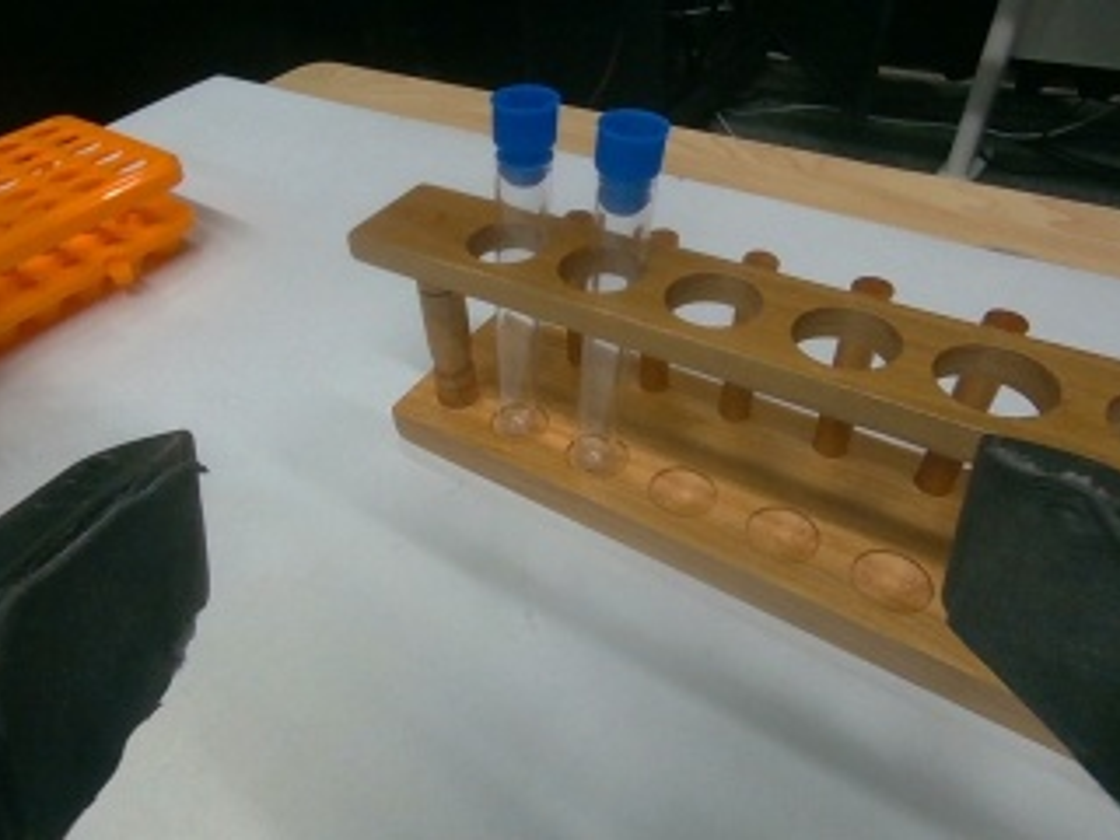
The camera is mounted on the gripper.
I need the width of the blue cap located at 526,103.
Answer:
I'd say 0.5 inches.
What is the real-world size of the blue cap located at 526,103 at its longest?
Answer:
0.8 inches or so.
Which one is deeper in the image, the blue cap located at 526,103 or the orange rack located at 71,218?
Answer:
The orange rack is more distant.
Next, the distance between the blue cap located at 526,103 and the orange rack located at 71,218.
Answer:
approx 9.9 inches
